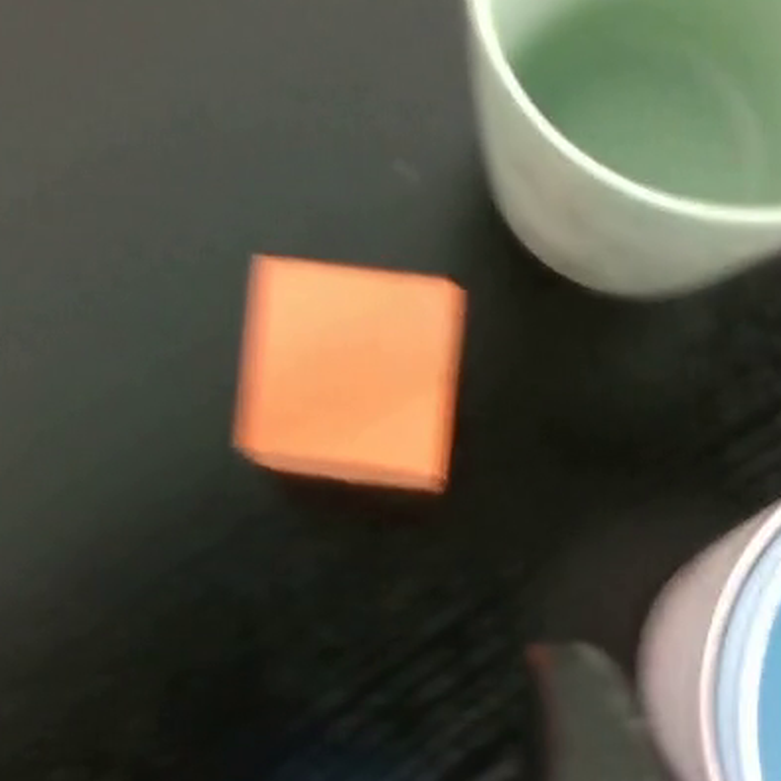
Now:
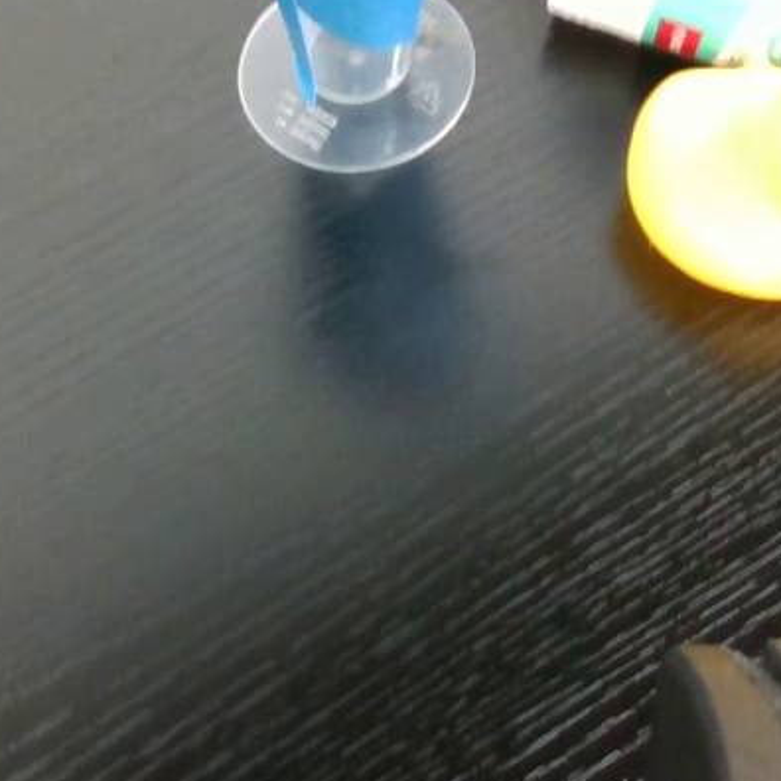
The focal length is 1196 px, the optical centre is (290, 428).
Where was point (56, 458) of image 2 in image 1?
out of view
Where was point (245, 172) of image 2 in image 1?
out of view
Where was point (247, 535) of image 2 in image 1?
out of view
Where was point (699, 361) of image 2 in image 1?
out of view
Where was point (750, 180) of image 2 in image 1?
out of view
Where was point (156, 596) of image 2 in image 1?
out of view
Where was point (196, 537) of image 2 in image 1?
out of view
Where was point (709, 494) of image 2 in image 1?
out of view
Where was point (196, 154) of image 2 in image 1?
out of view
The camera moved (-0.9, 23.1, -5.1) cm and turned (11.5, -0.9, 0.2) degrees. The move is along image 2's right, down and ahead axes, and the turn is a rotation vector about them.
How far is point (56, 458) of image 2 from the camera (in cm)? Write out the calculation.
Same point in image 1: out of view, so can't triangulate
Estimated depth ≈ 23.7 cm
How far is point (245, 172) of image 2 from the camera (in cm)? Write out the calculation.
Same point in image 1: out of view, so can't triangulate
Estimated depth ≈ 26.1 cm
